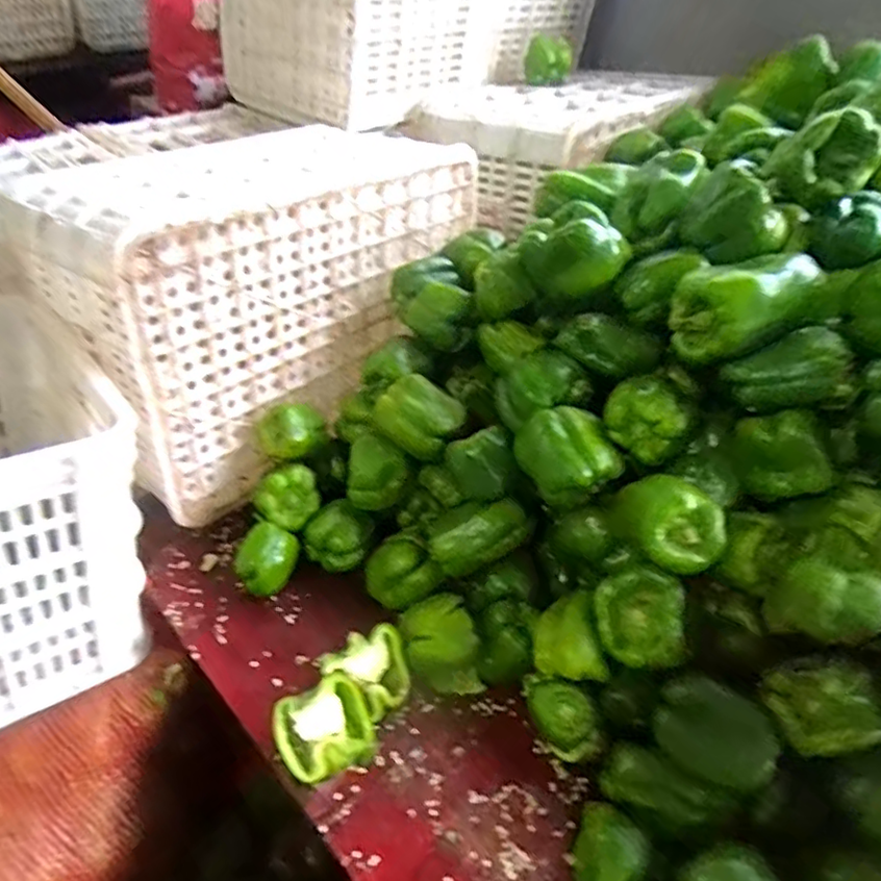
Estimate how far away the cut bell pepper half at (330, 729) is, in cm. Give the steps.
Opposite edges: (276, 749), (369, 709)
Real size: about 8.6 cm
Apparent size = sqrt((369 - 276)^2 + (749 - 709)^2) = 101 px
Focal length: about 640 px
Depth = focal length * real size / apparent size = 640 * 8.6 / 101 = 54.5 cm
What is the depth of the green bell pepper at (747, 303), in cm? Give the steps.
Opposite edges: (668, 314), (824, 290)
Real size: about 13.2 cm
Apparent size = sqrt((824 - 668)^2 + (314 - 290)^2) = 158 px
Depth = focal length * real size / apparent size = 640 * 13.2 / 158 = 53.5 cm
